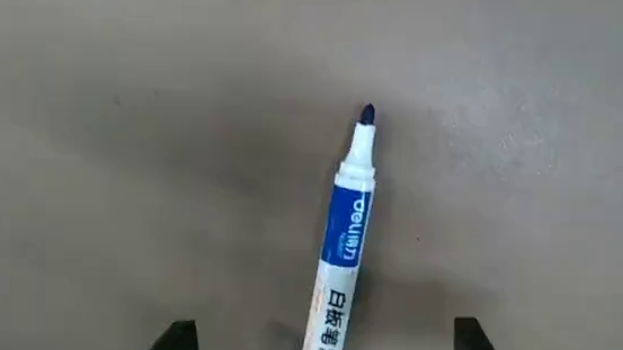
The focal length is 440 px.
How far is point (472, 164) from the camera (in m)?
0.16
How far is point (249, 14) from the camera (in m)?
0.16
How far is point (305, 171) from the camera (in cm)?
16.4
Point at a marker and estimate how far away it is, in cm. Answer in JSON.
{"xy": [336, 275], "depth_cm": 15.8}
